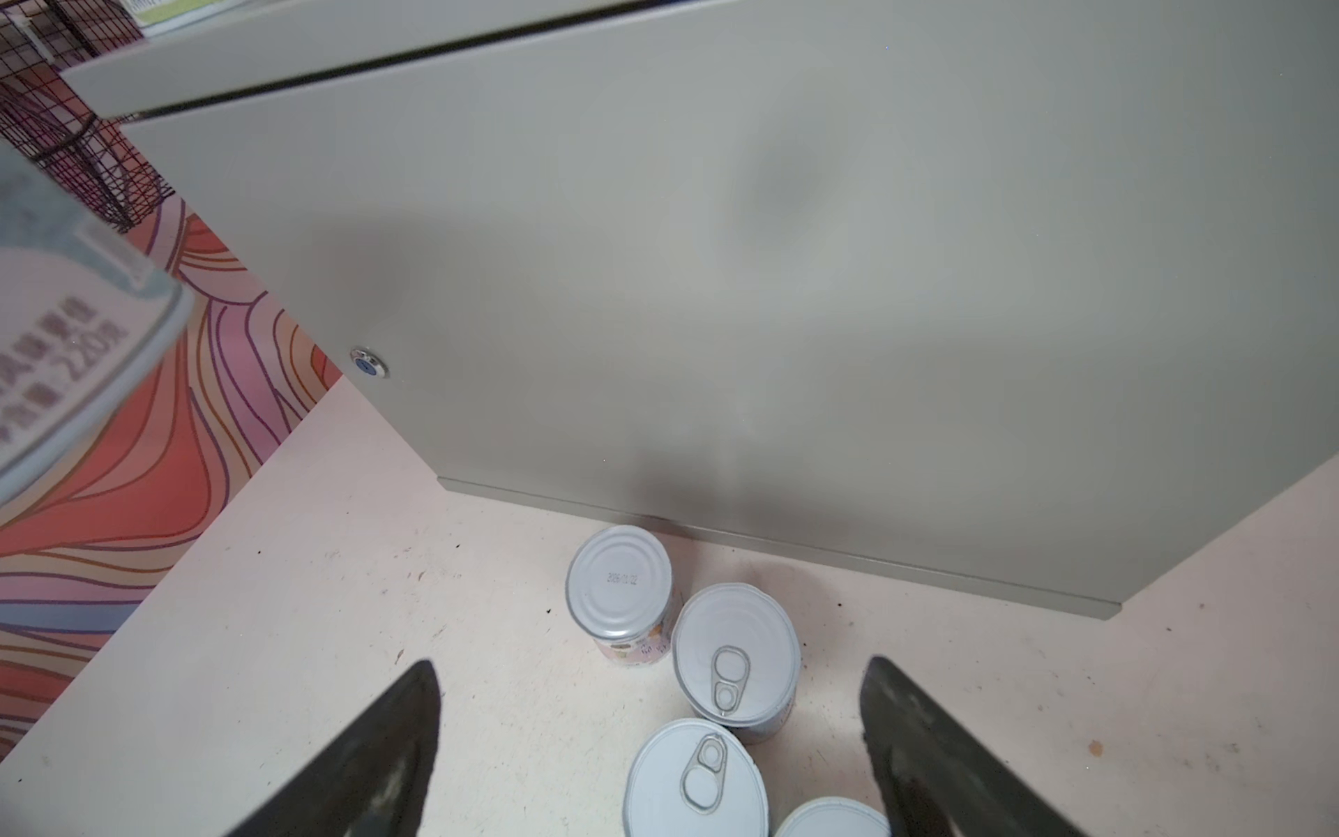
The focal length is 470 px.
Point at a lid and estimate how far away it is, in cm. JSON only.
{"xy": [694, 792], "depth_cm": 24.1}
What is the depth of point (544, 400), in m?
0.306
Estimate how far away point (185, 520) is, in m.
0.564
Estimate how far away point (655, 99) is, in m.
0.152
